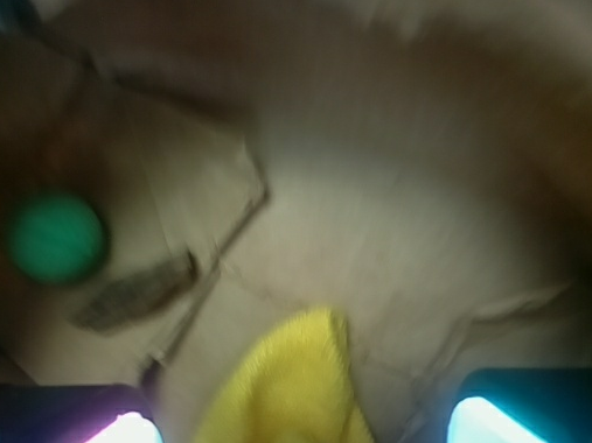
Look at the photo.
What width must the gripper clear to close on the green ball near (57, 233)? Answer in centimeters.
~3.8 centimeters

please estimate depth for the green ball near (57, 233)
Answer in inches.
~6.0 inches

